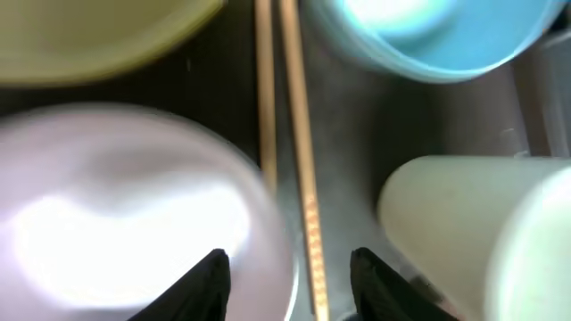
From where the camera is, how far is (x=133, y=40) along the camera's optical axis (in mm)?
123

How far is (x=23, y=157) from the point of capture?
11.1 cm

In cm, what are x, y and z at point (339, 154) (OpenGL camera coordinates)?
(2.8, 0.3, -15.6)

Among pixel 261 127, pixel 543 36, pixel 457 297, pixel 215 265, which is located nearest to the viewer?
pixel 215 265

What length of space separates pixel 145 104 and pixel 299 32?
8.0cm

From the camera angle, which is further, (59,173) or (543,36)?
(543,36)

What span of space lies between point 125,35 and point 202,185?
0.073 meters

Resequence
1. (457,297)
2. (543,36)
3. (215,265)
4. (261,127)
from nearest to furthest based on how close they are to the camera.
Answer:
1. (215,265)
2. (457,297)
3. (261,127)
4. (543,36)

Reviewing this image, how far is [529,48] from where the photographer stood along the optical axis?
0.167 m

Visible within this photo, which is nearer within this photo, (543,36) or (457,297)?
(457,297)

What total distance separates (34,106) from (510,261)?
0.183 m

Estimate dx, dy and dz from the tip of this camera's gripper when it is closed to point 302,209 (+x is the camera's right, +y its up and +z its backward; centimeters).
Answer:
(0.9, 0.7, -6.0)

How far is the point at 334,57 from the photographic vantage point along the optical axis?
0.485 feet

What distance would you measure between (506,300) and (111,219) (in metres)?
0.152

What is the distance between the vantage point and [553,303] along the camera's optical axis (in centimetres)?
9.2

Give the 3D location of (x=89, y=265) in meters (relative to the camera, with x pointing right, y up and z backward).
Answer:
(-0.089, -0.047, -0.129)

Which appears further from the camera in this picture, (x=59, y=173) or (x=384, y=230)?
(x=384, y=230)

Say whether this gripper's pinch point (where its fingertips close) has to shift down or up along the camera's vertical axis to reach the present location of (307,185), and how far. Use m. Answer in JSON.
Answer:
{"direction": "up", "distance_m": 0.021}

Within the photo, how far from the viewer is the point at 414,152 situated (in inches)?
6.60

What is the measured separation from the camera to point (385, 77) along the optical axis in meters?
0.156

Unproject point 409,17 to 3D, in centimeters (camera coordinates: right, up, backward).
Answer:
(6.5, 7.6, -15.3)

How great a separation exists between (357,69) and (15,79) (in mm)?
151

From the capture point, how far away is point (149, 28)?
124 millimetres

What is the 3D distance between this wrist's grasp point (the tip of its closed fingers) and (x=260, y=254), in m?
0.053

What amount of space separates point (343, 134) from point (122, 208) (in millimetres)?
113

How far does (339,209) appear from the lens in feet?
0.529

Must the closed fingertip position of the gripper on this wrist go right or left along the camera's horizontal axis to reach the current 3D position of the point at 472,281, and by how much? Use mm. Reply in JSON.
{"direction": "right", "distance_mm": 63}
